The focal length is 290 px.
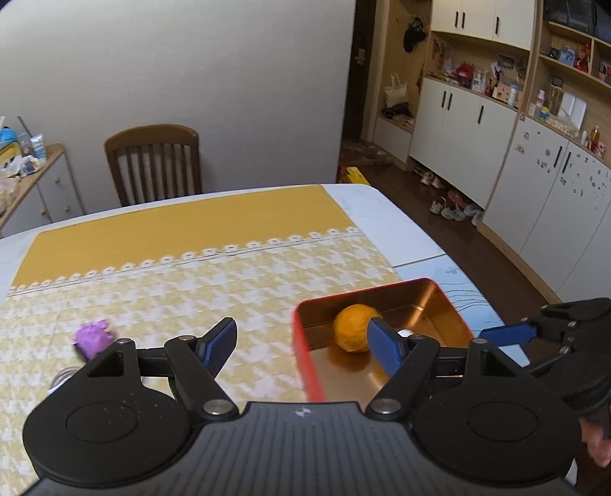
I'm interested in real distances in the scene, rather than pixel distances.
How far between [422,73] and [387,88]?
0.599 meters

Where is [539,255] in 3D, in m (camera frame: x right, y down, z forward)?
(1.551, 0.006, 1.400)

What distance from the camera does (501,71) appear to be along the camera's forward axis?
1.516 meters

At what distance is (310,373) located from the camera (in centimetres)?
23.8

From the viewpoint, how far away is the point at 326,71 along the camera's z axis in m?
1.075

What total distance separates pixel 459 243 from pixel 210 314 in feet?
6.153

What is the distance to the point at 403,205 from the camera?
2.107m

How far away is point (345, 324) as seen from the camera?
0.289 metres

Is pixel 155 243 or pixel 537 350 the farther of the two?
pixel 537 350

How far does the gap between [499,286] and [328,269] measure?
1.593 m

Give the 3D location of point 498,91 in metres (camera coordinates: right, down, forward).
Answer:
(1.493, -1.242, 1.527)

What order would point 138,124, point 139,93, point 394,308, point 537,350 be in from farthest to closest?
point 537,350, point 138,124, point 139,93, point 394,308

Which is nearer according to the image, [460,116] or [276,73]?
[276,73]

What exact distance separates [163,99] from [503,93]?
86.24 inches

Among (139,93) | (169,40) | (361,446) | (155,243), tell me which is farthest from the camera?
(139,93)

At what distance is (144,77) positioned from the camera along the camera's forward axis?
828 mm

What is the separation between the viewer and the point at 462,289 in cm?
41.2

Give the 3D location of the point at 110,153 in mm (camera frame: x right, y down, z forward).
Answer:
(-789, -415, 927)

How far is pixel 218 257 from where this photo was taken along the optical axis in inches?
16.90

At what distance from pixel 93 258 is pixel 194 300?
9.03 inches

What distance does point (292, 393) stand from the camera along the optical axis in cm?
27.8

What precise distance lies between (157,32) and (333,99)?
32.78 inches
